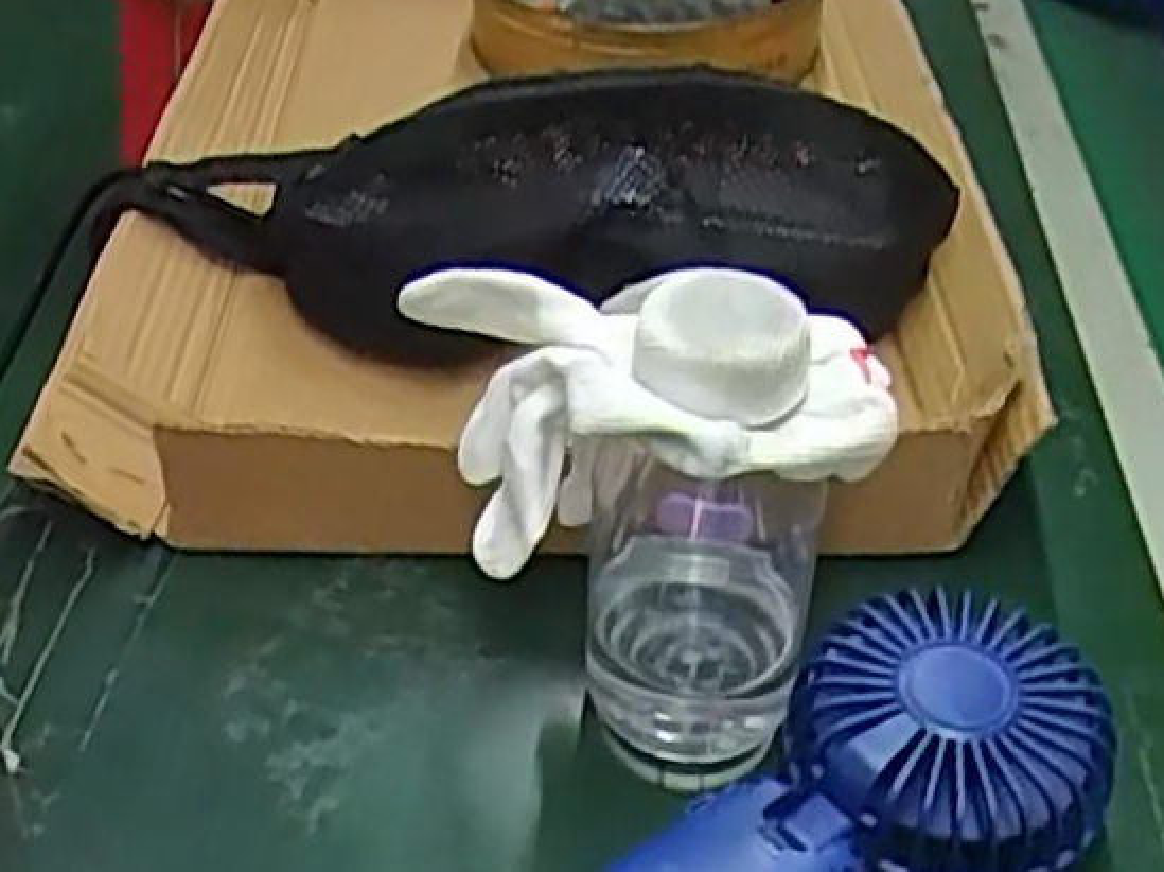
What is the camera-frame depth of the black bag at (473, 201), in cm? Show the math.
Edge pixels: (89, 244), (958, 191)
True size across the line of sight ≈ 34.9 cm
Size in the image = √((958 − 89)² + (244 − 191)²) = 871 px
Focal length ≈ 1430 px
Distance = focal length × true size / size in the image = 1430 × 34.9 / 871 = 57.3 cm
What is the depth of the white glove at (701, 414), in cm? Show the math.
Edge pixels: (463, 427), (899, 427)
True size across the line of sight ≈ 11.6 cm
Size in the image = 899 − 463 = 436 px
Distance = focal length × true size / size in the image = 1430 × 11.6 / 436 = 38.0 cm
